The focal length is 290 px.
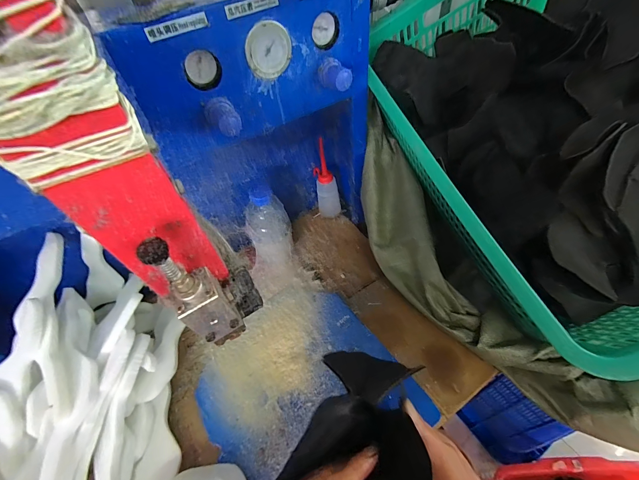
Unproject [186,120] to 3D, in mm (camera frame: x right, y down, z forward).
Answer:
(-161, -145, 356)

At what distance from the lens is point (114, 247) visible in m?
0.199

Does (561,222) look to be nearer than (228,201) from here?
Yes

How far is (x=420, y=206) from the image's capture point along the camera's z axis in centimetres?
50.0

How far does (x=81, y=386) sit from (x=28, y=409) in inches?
2.99

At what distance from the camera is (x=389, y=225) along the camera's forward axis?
1.743 ft

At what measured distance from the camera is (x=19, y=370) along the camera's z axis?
403 mm

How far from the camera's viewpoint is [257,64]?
1.151 ft

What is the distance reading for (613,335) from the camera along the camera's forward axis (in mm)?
332

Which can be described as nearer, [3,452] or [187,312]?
[187,312]

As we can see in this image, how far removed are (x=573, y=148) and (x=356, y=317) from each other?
387 mm

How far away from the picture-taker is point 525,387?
43.9cm

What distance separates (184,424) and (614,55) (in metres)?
0.852

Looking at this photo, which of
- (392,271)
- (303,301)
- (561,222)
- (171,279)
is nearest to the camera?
(171,279)

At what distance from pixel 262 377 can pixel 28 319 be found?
0.335 meters

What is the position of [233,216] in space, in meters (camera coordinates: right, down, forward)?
(-0.180, -0.048, 0.610)

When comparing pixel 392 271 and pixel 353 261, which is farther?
pixel 353 261

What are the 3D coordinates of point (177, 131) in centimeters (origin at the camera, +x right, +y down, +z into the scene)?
(-17.5, -13.3, 36.0)

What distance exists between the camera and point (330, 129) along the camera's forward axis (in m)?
0.600

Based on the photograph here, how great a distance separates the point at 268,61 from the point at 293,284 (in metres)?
0.389

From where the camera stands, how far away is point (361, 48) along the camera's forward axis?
0.410 metres

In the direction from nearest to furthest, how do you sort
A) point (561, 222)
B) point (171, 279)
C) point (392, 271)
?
point (171, 279)
point (561, 222)
point (392, 271)

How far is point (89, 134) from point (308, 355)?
44.1cm
